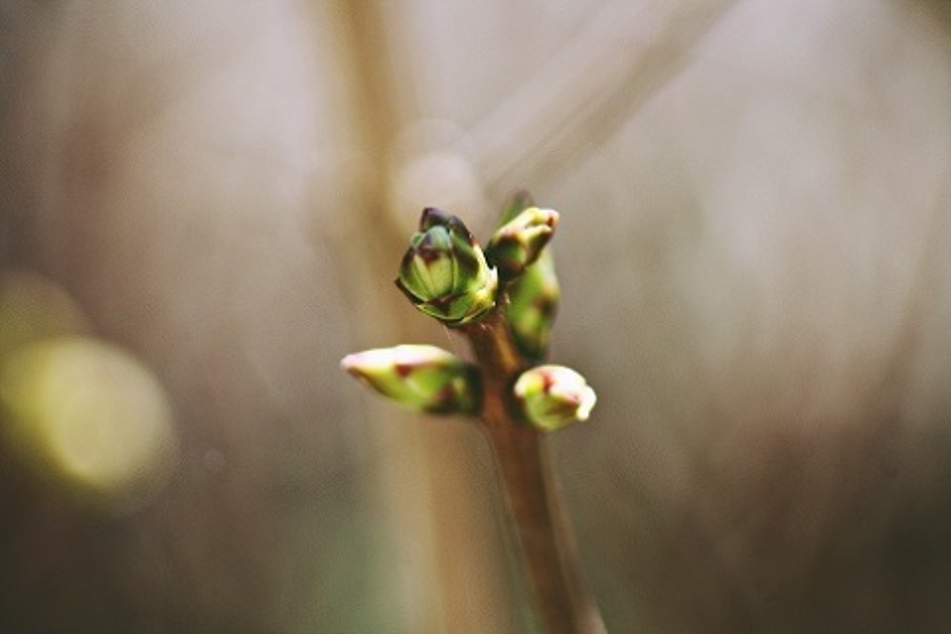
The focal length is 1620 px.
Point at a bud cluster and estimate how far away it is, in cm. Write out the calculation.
Position in the image: (470, 300)
Endpoints: (472, 413), (518, 195)
Span in the image = √((518 - 472)² + (413 - 195)²) = 223 px
True span ≈ 1.5 cm
Depth = focal length × true span / span in the image = 1620 × 1.5 / 223 = 10.9 cm
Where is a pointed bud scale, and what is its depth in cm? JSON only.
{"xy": [419, 377], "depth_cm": 11.2}
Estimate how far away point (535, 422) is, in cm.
10.8
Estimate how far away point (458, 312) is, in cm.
10.2
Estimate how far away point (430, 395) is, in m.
0.111
